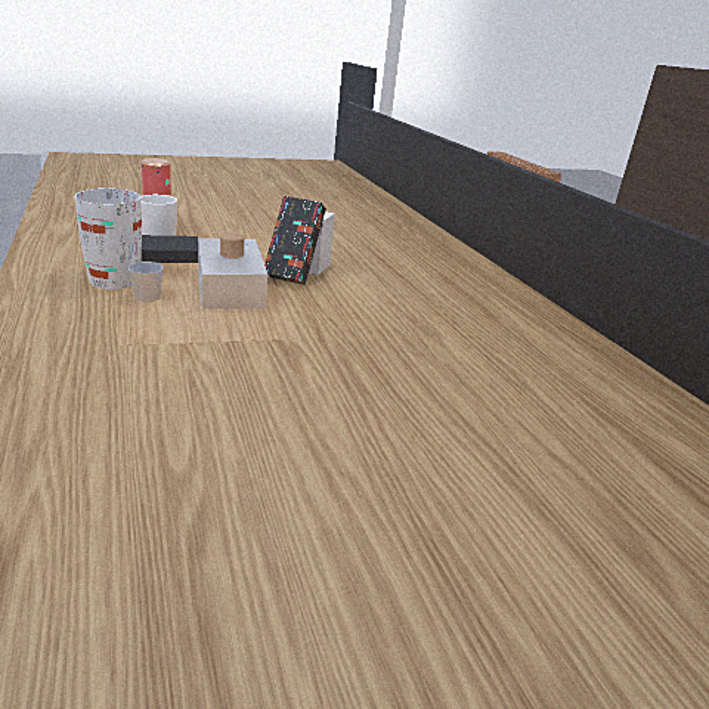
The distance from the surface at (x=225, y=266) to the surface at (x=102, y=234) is 0.181 metres.
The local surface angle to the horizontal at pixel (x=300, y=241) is 58°.
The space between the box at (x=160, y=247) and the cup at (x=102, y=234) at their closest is 0.052 metres.
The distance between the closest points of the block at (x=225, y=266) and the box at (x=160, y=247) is 0.033 metres.
